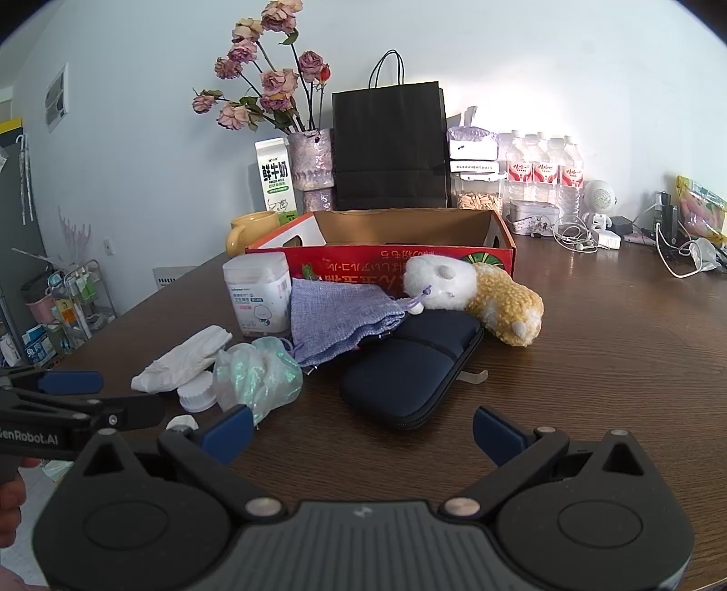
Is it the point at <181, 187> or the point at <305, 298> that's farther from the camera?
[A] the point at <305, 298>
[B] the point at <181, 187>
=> B
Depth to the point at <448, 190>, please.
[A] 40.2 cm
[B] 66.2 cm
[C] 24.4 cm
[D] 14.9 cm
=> B
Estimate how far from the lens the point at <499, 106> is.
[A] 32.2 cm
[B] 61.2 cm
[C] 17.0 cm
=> B
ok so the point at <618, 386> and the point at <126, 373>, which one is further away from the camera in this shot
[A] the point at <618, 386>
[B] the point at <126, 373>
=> B
